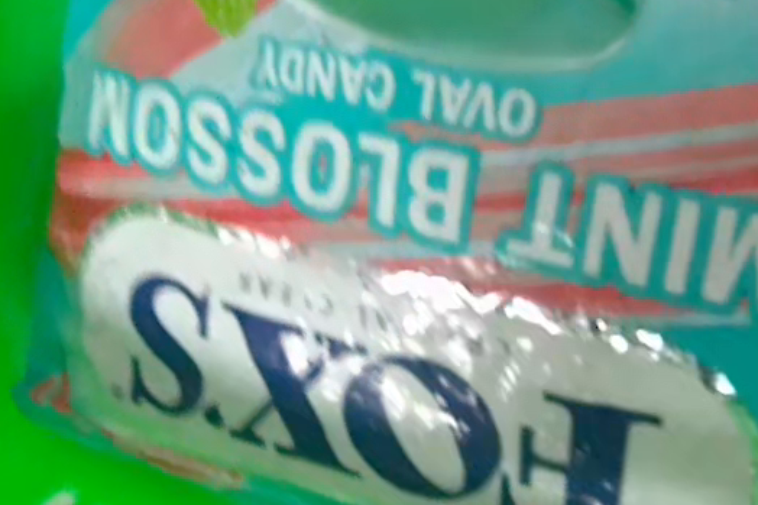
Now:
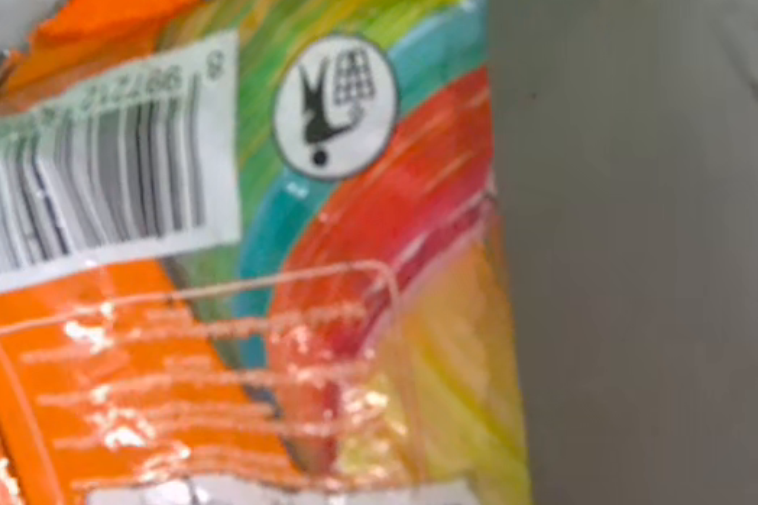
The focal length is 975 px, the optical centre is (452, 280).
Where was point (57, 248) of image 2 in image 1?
out of view
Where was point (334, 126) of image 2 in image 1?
out of view
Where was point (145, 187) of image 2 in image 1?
out of view
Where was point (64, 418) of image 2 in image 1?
out of view
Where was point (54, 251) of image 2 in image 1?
out of view
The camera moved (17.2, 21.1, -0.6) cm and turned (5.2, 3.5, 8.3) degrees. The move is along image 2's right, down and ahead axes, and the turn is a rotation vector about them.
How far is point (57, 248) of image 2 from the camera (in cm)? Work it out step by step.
Same point in image 1: out of view, so can't triangulate
Estimated depth ~ 9.7 cm
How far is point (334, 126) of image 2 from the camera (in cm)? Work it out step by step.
Same point in image 1: out of view, so can't triangulate
Estimated depth ~ 8.6 cm
